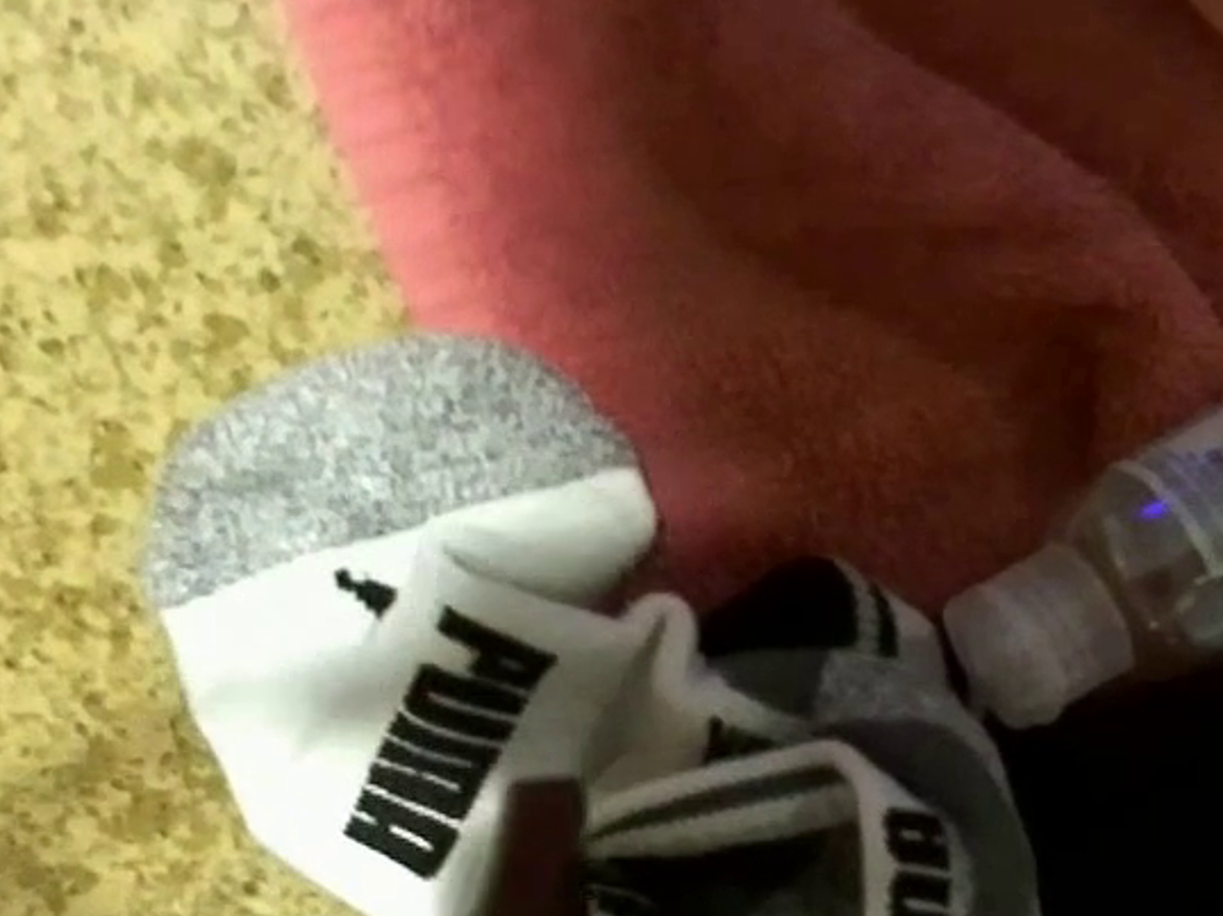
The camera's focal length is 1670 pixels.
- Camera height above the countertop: 0.281 m.
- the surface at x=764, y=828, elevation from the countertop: 0.053 m.
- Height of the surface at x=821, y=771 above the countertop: 0.054 m.
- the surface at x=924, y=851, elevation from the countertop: 0.068 m.
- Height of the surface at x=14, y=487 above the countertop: 0.000 m.
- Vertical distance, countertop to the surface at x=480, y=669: 0.031 m.
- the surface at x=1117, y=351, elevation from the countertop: 0.015 m.
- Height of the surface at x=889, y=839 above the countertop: 0.068 m.
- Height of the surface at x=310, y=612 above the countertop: 0.016 m.
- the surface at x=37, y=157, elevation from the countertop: 0.000 m.
